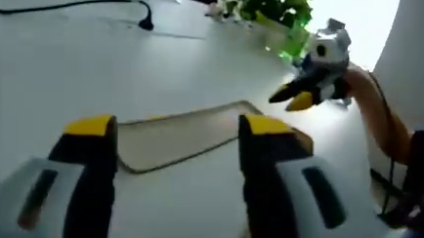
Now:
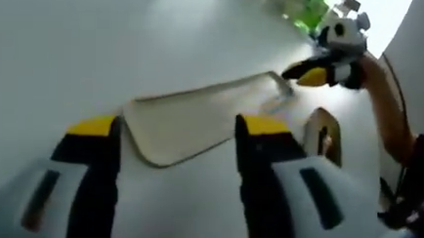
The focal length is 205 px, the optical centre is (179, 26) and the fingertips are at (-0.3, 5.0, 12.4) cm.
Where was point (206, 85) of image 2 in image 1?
[189, 111]
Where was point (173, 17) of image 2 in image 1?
[156, 58]
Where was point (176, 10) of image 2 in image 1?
[159, 52]
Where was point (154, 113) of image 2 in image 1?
[139, 135]
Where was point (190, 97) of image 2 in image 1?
[170, 122]
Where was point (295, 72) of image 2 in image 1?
[281, 97]
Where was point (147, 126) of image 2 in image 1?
[134, 147]
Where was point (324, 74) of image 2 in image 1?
[310, 97]
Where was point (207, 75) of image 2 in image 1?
[187, 105]
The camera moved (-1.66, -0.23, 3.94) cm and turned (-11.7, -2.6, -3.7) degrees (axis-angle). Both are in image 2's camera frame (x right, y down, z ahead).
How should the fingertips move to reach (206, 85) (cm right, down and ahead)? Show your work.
In image 1: (189, 111)
Lens distortion: too large to triangulate
Depth by eye ≈ 19.0 cm
Right of the camera ≈ 2.6 cm
Down from the camera ≈ 5.7 cm
From the fingertips = (right, down, depth) − fingertips = (2.6, 5.7, 19.0) − (-0.3, 5.0, 12.4) = (2.9, 0.7, 6.6) cm
Is that point where the fingertips would close? no
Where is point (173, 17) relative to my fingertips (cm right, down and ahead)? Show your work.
In image 1: (156, 58)
Lens distortion: small
Without the rotation = (156, 58) rotated by (11.7, 2.6, 3.7) degrees = (165, 15)
Parallax in x = 165 − 173 = -8 px, too small to triangulate
Depth by eye ≈ 30.0 cm
Right of the camera = (x − centre x) × depth / focal length = (173 − 179) × 30.0 / 205 = -0.9 cm
Down from the camera = (y − centre y) × depth / focal length = (17 − 26) × 30.0 / 205 = -1.3 cm
From the fingertips = (right, down, depth) − fingertips = (-0.9, -1.3, 30.0) − (-0.3, 5.0, 12.4) = (-0.6, -6.3, 17.6) cm
Is that point where the fingertips would close? no
